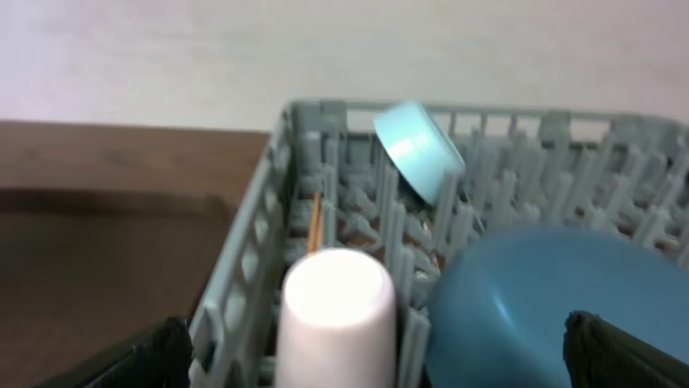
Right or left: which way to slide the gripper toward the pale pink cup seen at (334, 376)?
left
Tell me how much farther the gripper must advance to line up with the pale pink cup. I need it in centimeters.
6.0
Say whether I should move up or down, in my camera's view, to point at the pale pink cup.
down
